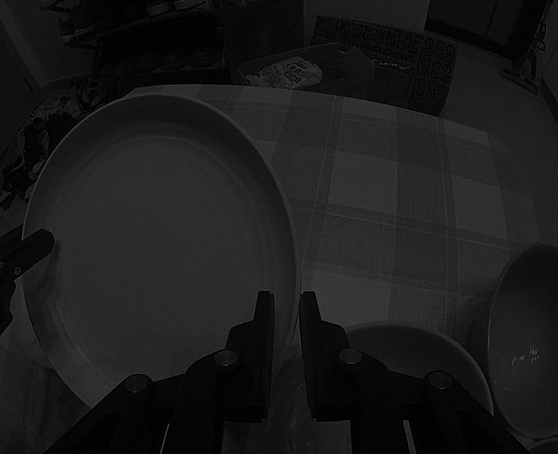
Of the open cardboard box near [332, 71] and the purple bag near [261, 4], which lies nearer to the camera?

The purple bag.

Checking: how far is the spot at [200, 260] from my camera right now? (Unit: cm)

15.4 cm.

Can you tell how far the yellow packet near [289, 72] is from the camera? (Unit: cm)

67.2 cm.

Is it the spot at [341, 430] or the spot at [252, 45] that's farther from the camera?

The spot at [252, 45].

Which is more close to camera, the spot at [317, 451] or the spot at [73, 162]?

The spot at [73, 162].

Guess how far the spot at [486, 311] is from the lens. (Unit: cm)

17.0 cm.

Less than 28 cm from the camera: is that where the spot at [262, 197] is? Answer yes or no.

Yes.

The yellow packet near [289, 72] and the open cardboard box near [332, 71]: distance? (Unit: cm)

19.6 cm.

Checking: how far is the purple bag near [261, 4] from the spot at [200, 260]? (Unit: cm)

67.1 cm.

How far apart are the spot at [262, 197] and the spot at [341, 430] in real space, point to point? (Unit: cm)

20.3 cm.

